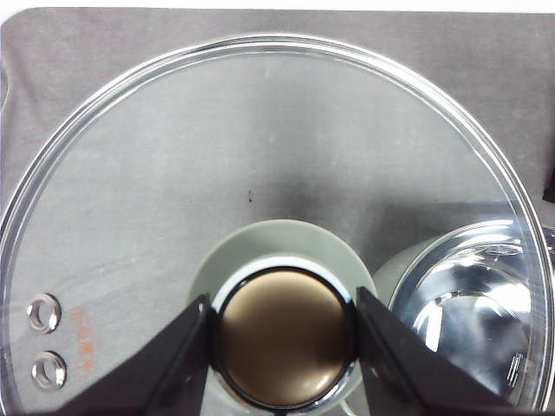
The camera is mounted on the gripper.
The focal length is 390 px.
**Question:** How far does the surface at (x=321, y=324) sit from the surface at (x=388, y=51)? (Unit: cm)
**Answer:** Just about 53.5 centimetres.

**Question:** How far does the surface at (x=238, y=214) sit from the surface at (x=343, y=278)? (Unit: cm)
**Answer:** Just about 36.6 centimetres.

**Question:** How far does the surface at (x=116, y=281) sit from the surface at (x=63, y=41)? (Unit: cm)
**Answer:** Just about 35.4 centimetres.

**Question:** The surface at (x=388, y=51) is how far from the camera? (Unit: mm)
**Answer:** It's roughly 564 millimetres from the lens.

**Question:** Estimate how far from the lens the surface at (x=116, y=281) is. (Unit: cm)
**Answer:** The camera is 45.8 centimetres from the surface at (x=116, y=281).

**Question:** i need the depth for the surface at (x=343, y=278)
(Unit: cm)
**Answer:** 13.1 centimetres or so.

